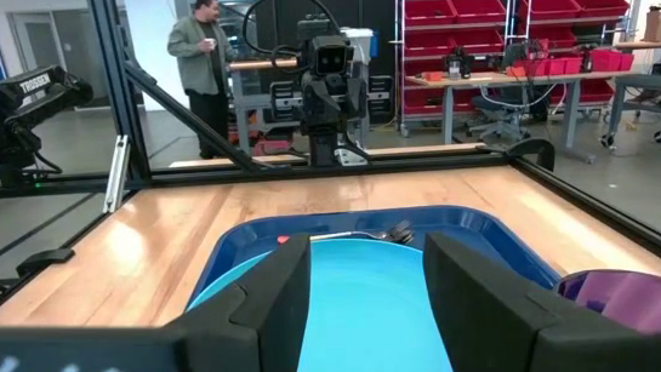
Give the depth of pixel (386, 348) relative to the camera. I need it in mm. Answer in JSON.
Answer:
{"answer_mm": 321}
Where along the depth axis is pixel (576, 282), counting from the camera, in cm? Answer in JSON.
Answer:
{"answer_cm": 21.2}
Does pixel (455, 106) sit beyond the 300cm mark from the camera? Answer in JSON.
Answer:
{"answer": true}
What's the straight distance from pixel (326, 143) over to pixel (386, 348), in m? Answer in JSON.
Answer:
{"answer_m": 0.472}
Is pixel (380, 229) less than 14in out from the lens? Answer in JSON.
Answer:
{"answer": false}
